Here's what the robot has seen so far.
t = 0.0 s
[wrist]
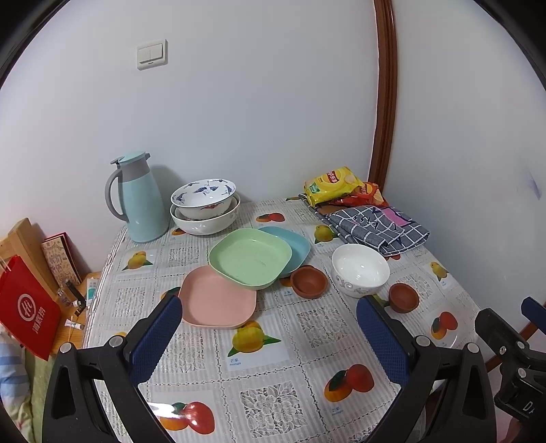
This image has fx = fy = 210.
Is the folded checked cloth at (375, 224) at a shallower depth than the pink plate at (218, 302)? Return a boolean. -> false
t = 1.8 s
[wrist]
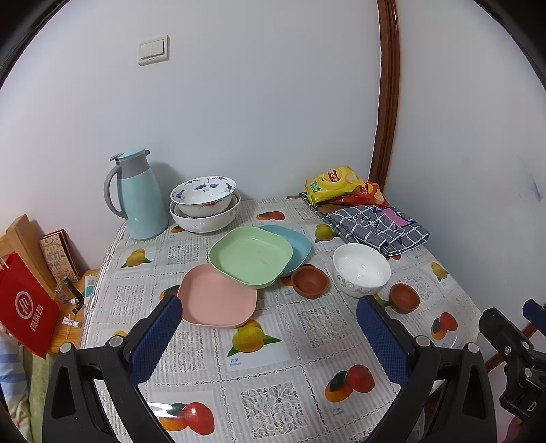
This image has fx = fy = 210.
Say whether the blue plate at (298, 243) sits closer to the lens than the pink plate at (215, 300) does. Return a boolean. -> false
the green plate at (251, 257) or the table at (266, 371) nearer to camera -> table
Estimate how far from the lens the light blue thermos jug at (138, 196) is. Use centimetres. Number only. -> 44.6
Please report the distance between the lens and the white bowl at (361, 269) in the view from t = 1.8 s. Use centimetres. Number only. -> 42.1
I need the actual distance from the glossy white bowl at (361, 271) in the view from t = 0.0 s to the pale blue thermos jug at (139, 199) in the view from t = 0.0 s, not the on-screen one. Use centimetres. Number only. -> 55.7
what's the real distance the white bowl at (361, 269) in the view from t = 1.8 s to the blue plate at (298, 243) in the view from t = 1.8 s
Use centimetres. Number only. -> 15.8
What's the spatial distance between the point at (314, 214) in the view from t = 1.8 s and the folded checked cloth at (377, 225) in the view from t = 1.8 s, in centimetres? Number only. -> 19.2
